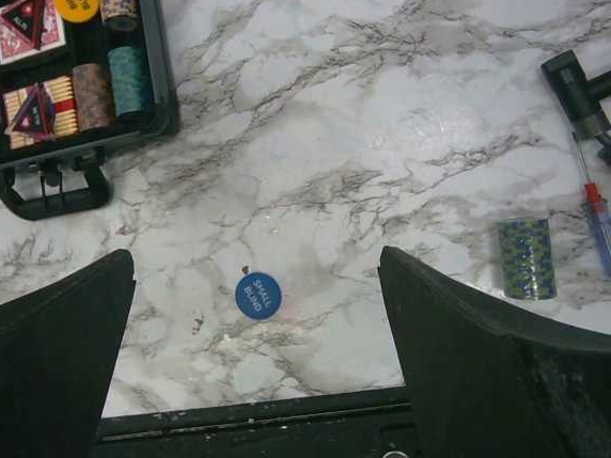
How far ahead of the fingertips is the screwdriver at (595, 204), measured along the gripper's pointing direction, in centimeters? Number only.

14.6

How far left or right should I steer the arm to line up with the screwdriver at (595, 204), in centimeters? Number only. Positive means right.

28.4

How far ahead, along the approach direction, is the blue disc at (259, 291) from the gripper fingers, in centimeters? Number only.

13.1

